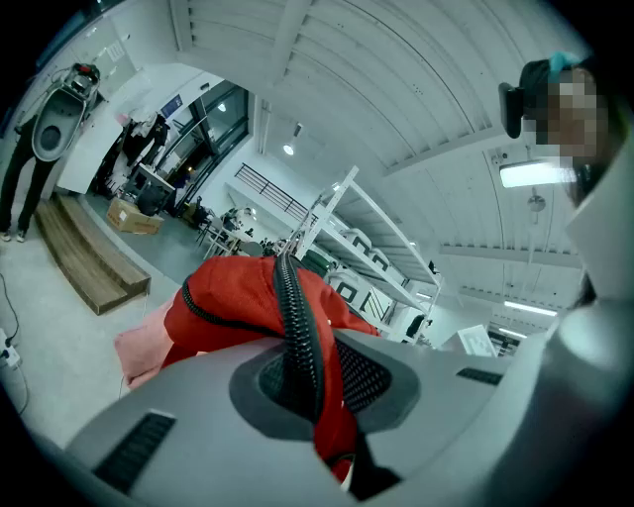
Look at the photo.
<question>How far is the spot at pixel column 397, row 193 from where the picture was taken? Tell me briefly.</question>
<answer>201 cm.</answer>
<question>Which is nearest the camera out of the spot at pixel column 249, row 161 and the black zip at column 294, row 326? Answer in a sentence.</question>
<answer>The black zip at column 294, row 326 sits closer.</answer>
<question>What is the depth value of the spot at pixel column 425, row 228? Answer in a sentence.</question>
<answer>That's 228 cm.</answer>
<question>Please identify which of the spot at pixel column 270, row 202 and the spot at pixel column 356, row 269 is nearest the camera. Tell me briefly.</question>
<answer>Going with the spot at pixel column 356, row 269.</answer>
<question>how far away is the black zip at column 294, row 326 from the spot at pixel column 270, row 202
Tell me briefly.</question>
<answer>Roughly 653 cm.</answer>
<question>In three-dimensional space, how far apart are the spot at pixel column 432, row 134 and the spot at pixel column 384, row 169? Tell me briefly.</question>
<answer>Close to 80 cm.</answer>
